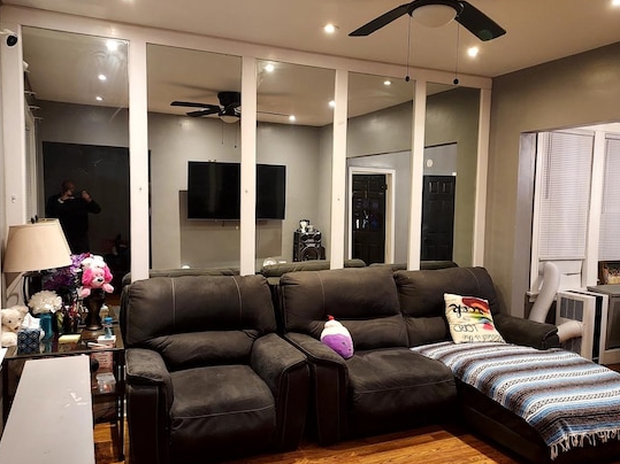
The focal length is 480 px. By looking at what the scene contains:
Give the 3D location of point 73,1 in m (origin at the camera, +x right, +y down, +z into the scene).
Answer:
(-1.44, -1.40, 2.94)

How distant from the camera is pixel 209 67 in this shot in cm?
366

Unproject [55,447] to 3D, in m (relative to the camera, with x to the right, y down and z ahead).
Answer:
(-0.63, 0.53, 1.20)

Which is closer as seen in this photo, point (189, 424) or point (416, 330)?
point (189, 424)

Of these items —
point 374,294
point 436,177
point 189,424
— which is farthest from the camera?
point 436,177

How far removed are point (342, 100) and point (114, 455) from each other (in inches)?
120

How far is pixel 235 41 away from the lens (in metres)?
3.59

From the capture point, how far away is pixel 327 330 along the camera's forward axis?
338 cm

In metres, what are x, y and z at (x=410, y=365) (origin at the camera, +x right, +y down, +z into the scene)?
(0.67, 0.90, 3.22)

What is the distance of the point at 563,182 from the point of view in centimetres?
453

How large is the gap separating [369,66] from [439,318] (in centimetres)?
221

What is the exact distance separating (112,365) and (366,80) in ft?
9.79

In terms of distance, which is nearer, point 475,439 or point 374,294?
point 475,439

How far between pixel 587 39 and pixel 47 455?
3.91 meters

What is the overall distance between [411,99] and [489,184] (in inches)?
43.8

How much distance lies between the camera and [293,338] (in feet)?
10.9

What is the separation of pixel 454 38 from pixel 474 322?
7.09 ft

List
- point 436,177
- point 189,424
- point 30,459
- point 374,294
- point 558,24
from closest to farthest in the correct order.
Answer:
point 30,459 < point 189,424 < point 558,24 < point 374,294 < point 436,177

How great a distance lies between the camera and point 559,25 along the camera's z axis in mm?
3116

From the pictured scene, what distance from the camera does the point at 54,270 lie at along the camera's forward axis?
120 inches

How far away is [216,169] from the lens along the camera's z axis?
12.4 ft

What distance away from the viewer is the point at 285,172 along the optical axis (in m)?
4.05

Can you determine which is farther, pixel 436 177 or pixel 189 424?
pixel 436 177
